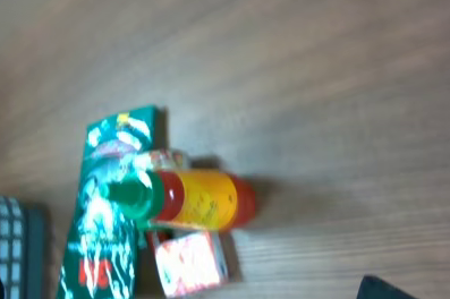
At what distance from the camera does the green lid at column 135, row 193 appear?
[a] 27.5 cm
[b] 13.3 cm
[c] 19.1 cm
[a]
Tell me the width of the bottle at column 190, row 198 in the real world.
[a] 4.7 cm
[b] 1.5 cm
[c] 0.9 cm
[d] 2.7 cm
[a]
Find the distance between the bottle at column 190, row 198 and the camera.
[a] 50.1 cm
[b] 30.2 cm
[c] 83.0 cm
[b]
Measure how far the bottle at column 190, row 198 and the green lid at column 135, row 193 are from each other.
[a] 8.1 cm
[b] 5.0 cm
[b]
